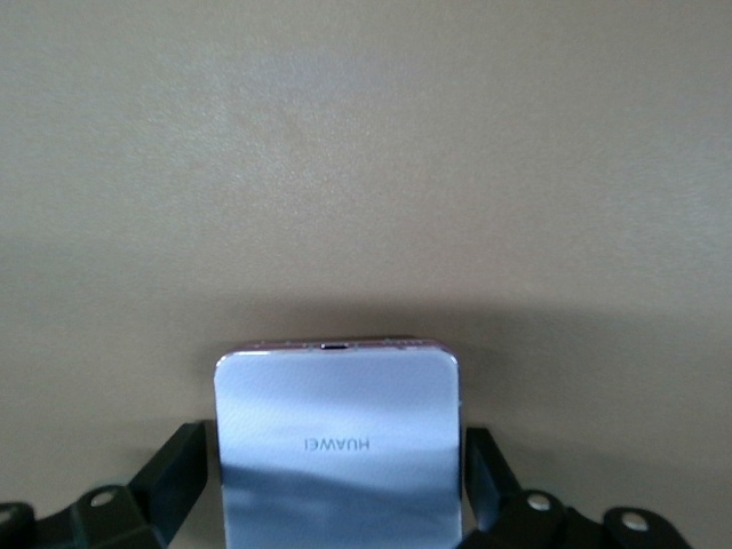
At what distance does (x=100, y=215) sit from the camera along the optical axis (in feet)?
0.467

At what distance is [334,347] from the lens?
0.434 feet

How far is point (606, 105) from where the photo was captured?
0.144m

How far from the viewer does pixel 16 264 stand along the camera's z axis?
0.143m

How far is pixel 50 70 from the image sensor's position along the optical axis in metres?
0.139

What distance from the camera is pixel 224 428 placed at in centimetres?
12.8

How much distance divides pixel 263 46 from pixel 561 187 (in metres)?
0.106

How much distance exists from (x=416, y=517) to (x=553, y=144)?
12.4cm

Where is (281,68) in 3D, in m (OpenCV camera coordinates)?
(-0.028, -0.067, 0.141)

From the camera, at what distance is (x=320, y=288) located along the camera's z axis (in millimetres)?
146

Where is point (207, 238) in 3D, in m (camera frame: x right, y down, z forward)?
(-0.053, -0.012, 0.144)

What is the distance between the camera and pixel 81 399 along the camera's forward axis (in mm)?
146

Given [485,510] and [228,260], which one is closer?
[485,510]

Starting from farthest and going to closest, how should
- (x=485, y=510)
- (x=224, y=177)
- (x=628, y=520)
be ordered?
(x=224, y=177) > (x=485, y=510) > (x=628, y=520)

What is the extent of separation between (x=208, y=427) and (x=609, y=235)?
0.488 ft

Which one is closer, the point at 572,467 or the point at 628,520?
the point at 628,520

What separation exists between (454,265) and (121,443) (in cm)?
12.6
